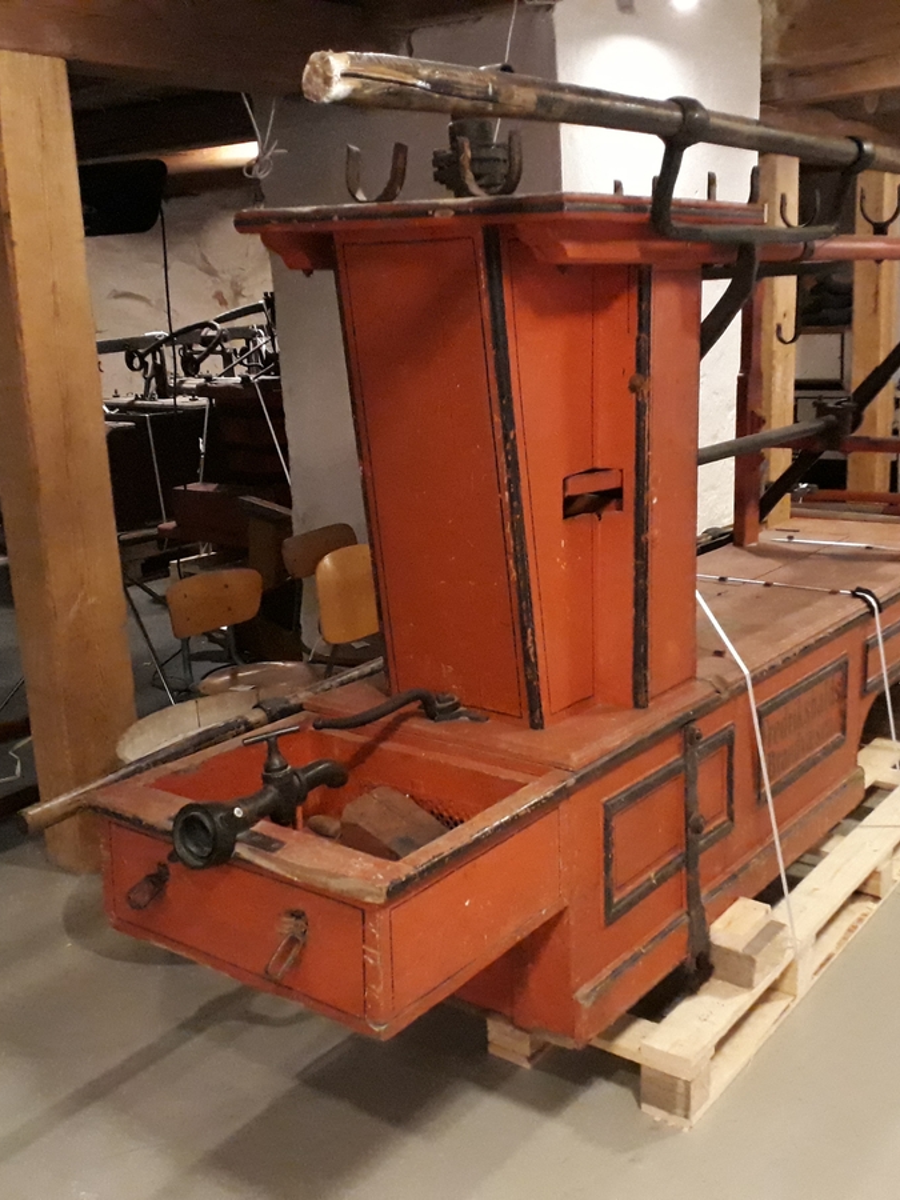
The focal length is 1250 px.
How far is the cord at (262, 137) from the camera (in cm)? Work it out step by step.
Endpoints: (246, 94), (247, 177)
True span ≈ 25.0 cm
Span in the image = √((247 − 246)² + (177 − 94)²) = 83 px
Distance from the camera = focal length × true span / span in the image = 1250 × 25.0 / 83 = 376.5 cm
